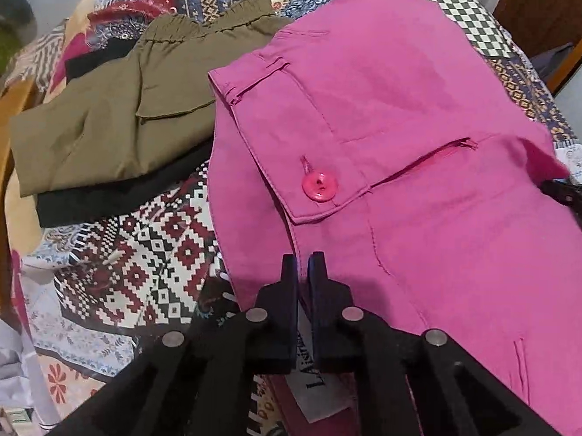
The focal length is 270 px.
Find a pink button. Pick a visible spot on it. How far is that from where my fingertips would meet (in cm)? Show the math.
Where the fingertips would meet: at (300, 265), depth ≈ 13.1 cm
Pink button: at (320, 186), depth ≈ 12.8 cm
Ahead = object depth - fingertip depth = 12.8 - 13.1 = -0.3 cm
Right of the fingertips ≈ 0.9 cm
Down from the fingertips ≈ -3.9 cm
Straight-line distance = √(ahead² + right² + down²) = √((-0.3)² + 0.9² + (-3.9)²) = 4.0 cm
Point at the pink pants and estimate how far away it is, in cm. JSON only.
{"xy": [388, 123], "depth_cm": 15.1}
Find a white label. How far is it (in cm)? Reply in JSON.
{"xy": [314, 385], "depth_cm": 8.8}
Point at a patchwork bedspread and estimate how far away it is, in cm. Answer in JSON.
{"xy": [143, 263], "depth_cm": 17.8}
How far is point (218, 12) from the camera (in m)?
0.34
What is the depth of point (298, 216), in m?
0.12
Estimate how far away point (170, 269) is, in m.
0.15
